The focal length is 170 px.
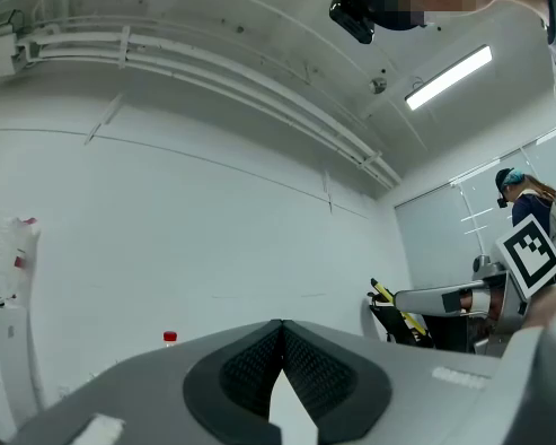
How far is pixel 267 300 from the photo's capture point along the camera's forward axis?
1.150 metres

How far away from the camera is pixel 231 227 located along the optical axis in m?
1.224

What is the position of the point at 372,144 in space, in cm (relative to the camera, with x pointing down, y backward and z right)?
(-133.3, -253.0, 155.6)

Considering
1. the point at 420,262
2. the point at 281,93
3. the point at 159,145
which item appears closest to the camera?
the point at 159,145

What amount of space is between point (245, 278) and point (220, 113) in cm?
165.6

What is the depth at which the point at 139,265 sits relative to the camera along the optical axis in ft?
2.669

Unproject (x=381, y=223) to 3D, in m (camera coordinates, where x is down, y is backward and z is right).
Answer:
(-0.020, -2.626, 1.751)

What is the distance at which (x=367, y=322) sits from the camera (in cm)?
161.8

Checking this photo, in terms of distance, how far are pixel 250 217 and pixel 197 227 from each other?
1.367 feet

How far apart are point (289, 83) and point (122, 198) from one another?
7.276 feet

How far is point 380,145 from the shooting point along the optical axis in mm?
2527

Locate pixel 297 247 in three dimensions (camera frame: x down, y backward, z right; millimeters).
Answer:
(222, -1473, 169)

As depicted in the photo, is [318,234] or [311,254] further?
[318,234]

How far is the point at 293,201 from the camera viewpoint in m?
1.660

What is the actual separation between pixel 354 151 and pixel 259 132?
115.5cm

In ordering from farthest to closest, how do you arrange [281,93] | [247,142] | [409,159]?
[409,159]
[247,142]
[281,93]

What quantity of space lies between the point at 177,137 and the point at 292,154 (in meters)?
1.228

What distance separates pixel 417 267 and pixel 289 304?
2066mm

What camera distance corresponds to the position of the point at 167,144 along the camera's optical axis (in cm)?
118.4

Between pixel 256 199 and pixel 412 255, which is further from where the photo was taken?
pixel 412 255

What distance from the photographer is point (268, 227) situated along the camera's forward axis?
1.396 meters

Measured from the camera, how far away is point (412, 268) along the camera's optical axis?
2042mm
